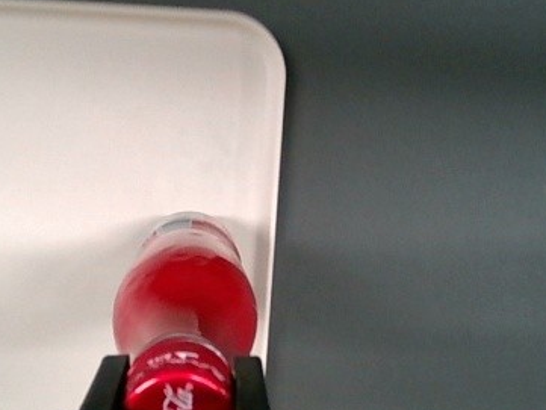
Prompt: Please tell me the depth of point x=425, y=114 as seen from the camera. Answer in millimeters. Answer in a sentence.
Response: It's 349 mm away.

Prompt: Can you see the coke bottle? Return a boolean.
Response: True

